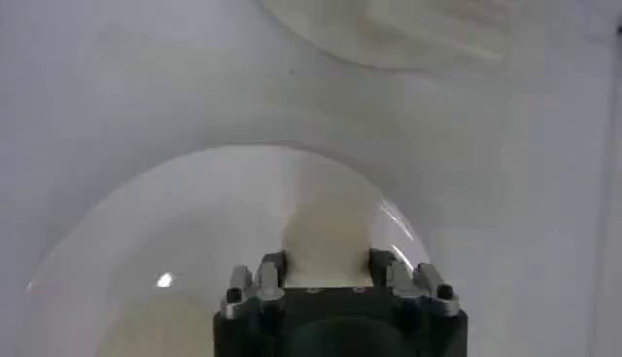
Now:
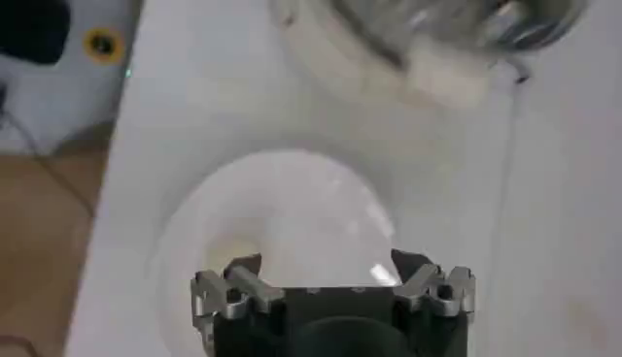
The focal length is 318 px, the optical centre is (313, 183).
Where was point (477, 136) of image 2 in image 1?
[563, 113]
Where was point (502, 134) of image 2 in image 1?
[603, 109]
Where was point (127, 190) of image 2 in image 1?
out of view
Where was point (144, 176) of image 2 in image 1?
[8, 197]
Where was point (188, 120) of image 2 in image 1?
[84, 104]
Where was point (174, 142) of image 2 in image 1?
[61, 139]
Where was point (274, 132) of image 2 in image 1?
[232, 117]
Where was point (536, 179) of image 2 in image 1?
out of view
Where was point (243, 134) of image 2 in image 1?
[179, 122]
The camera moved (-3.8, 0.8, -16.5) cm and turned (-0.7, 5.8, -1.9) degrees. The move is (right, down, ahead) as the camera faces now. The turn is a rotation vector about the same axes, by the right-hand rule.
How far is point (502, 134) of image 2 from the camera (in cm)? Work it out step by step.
Same point in image 1: (603, 109)
Lens distortion: small
Without the rotation = (603, 109) rotated by (0.7, -5.8, 1.9) degrees = (552, 119)
Shift in x = 552 - 502 = 50 px
Pixels from centre = 552 - 313 = 239 px
Depth = (focal length * move right - pixels from centre * move ahead) / shift = (318 * (-3.8) - 239 * (-16.5)) / 50 = (-1208.4 - (-3943.5)) / 50 = 2735.1 / 50 = 54.7 cm
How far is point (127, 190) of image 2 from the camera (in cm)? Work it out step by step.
Same point in image 1: out of view, so can't triangulate
Depth by eye: about 35.1 cm
